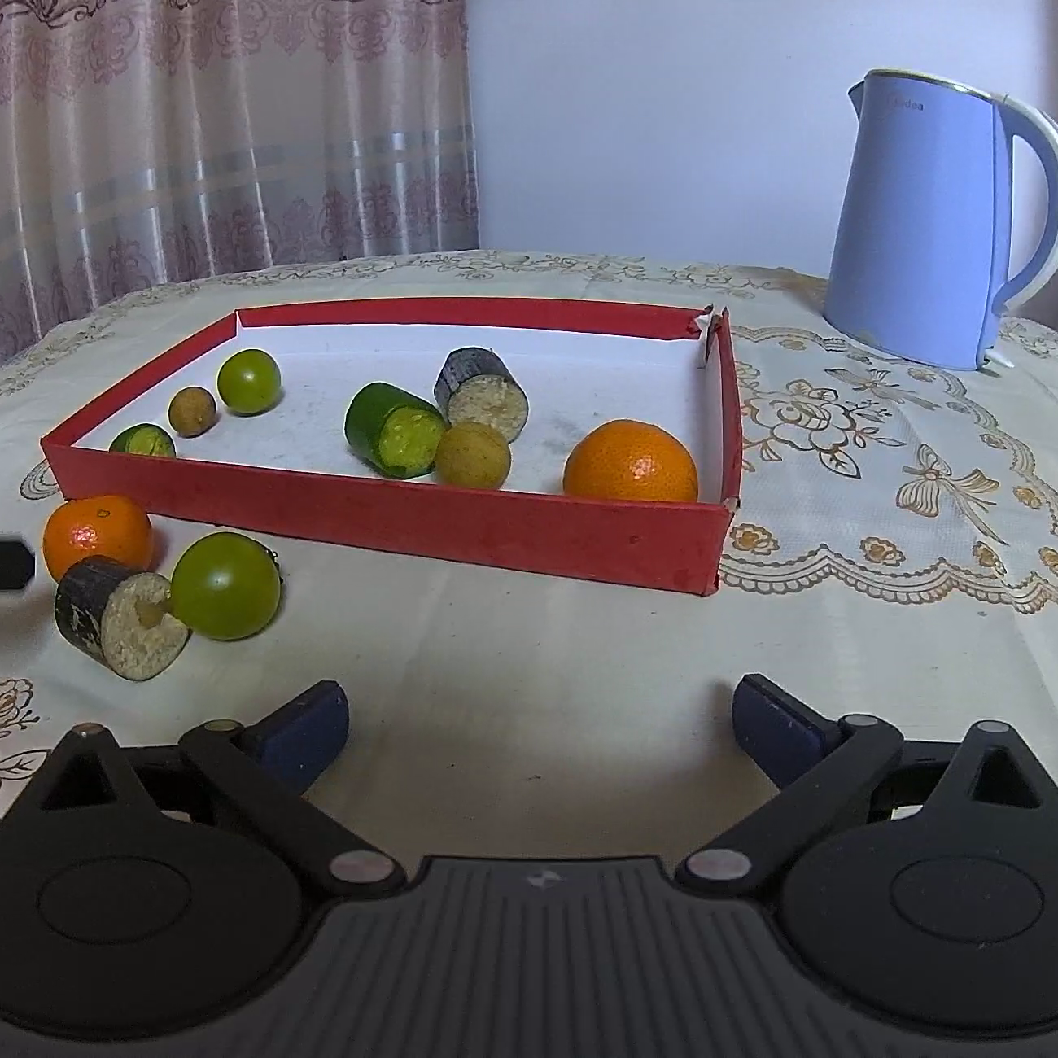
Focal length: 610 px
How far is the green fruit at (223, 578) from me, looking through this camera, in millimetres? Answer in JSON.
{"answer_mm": 163}
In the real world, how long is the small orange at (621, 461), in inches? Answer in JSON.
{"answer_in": 1.6}
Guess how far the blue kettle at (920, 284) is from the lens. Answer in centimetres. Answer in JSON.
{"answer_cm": 36.1}
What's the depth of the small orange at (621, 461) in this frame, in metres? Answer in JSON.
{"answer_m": 0.183}
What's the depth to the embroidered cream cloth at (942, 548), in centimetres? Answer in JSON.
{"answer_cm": 20.8}
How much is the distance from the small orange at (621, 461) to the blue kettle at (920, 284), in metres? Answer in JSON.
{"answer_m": 0.355}
